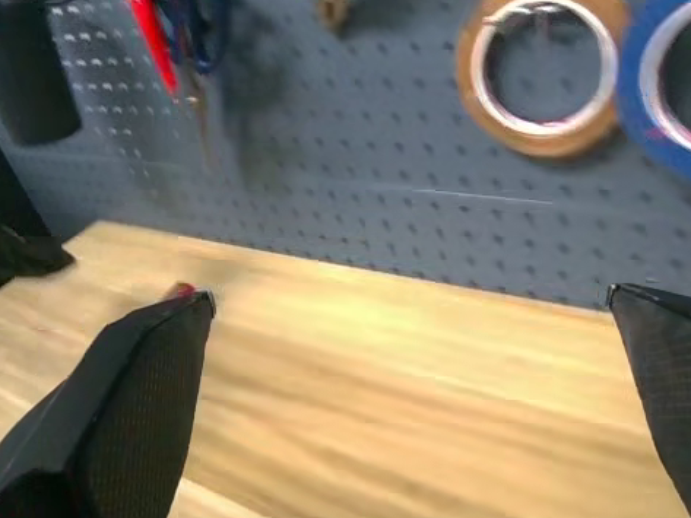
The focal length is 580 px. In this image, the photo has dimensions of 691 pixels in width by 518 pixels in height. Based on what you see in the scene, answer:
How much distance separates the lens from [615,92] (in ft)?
0.96

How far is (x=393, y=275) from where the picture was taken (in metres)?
0.50

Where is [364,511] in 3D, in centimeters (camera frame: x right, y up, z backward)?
(1.1, -14.8, -33.3)

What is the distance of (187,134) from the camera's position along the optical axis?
526mm

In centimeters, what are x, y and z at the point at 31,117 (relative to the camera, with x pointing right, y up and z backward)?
(-27.3, 12.3, -49.8)

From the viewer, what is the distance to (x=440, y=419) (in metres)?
0.37

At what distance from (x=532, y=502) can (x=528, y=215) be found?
0.18 meters

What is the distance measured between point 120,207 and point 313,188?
30.6 centimetres

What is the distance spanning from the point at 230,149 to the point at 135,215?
21.9 cm

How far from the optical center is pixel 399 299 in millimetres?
473

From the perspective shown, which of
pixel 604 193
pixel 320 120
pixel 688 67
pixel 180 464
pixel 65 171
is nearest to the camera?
pixel 180 464

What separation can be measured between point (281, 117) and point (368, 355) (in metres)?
0.20

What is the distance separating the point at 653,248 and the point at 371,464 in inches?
8.79

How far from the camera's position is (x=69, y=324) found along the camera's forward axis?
0.55 meters

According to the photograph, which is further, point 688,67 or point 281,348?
point 281,348

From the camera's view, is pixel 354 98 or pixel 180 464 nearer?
pixel 180 464

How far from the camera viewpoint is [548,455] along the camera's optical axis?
0.33m

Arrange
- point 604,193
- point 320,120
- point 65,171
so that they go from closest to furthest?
point 604,193, point 320,120, point 65,171

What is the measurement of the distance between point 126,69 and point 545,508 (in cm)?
47.9

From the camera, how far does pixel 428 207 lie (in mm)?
433

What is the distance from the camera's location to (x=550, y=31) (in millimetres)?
308

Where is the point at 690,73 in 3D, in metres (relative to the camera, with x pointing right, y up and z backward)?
(0.173, 0.093, -0.280)
